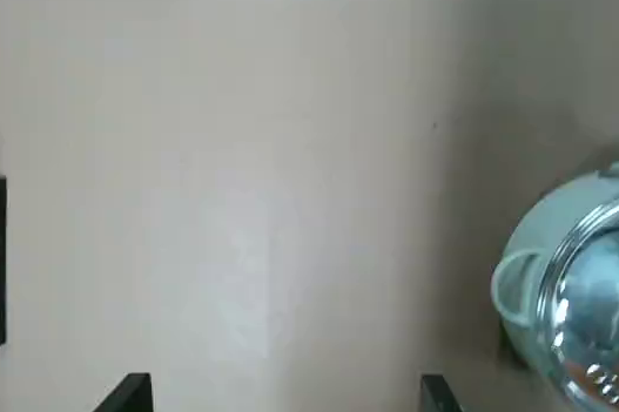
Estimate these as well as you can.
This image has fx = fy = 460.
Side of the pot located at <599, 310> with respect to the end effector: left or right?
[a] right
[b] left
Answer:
a
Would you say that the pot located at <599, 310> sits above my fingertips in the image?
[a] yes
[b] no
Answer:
a
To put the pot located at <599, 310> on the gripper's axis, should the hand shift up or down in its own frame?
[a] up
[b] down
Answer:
b
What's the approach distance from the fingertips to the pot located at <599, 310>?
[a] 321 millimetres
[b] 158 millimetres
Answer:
a
